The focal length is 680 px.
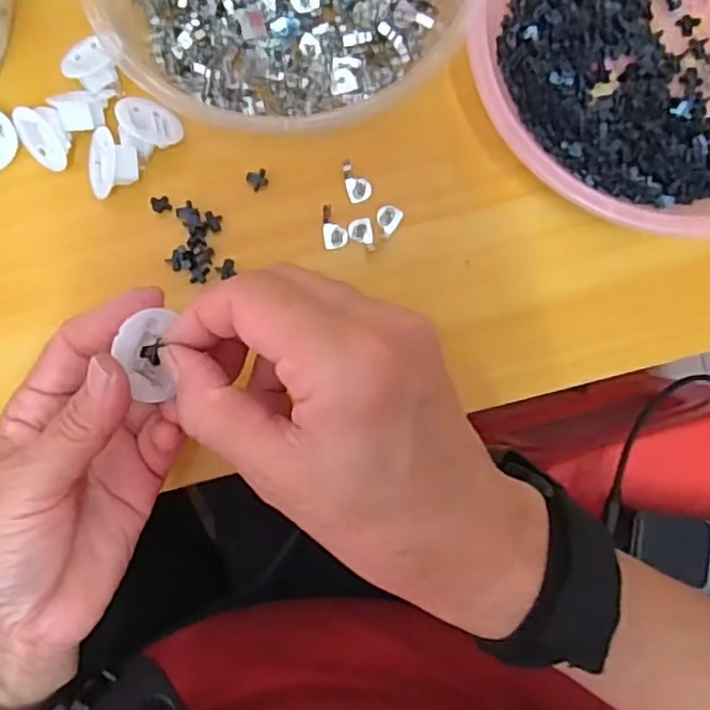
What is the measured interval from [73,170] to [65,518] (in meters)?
0.18

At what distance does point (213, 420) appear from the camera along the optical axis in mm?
208

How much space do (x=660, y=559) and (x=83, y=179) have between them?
0.48 m

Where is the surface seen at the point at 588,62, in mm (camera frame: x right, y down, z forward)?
(111, -143, 347)

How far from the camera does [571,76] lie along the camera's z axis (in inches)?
13.49

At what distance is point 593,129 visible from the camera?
0.34 m

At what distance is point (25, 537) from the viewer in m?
0.22

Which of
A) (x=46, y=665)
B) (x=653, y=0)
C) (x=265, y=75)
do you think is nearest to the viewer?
(x=46, y=665)

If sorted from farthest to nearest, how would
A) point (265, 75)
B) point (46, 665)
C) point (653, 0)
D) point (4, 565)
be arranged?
point (653, 0)
point (265, 75)
point (46, 665)
point (4, 565)

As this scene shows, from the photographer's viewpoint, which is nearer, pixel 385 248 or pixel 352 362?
pixel 352 362

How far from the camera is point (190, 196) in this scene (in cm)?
32.5

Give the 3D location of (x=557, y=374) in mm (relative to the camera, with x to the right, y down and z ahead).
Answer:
(94, 9, 343)

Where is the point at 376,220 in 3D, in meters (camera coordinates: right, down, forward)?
(0.008, -0.066, 0.338)

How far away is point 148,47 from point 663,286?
0.918ft

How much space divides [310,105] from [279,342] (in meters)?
0.18

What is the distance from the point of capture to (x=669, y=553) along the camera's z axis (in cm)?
53.8

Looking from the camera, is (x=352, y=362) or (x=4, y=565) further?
(x=4, y=565)

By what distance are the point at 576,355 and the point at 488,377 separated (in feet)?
0.14

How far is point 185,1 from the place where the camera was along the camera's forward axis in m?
0.32

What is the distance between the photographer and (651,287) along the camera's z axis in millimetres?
355

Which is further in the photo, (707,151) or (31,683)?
(707,151)

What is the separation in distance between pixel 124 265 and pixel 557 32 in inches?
9.48

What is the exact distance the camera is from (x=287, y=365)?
0.19 meters
